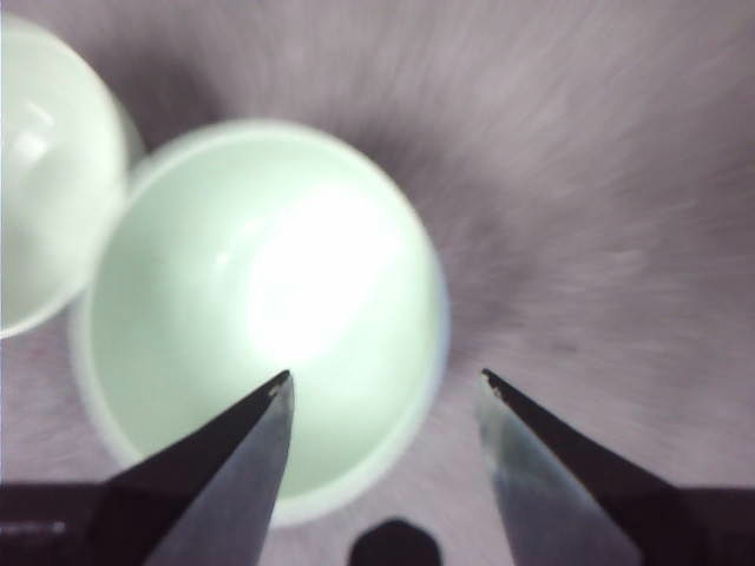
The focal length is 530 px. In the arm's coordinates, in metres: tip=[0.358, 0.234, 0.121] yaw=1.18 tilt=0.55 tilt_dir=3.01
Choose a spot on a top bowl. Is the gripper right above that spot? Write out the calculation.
Top bowl: pixel (266, 252)
Spot straight below the gripper: (410, 379)
Offset right in the picture ≈ -0.072 m
Offset up in the picture ≈ 0.056 m
Picture right, in the arm's axes = (cos(yaw), sin(yaw)) = (cos(1.18), sin(1.18)) = (0.381, 0.925)
Picture up, in the arm's axes = (-sin(yaw), cos(yaw)) = (-0.925, 0.381)
Move = offset right × picture right + offset up × picture up = -0.072 × (0.381, 0.925) + 0.056 × (-0.925, 0.381) = (-0.079, -0.045) m
New position = tip + move = (0.358, 0.234) + (-0.079, -0.045) = (0.279, 0.189) m
Distance to move = √((-0.079)² + (-0.045)²) = 0.091 m
Lined up (within 0.02 m)? 0.091 ≥ 0.02, so no
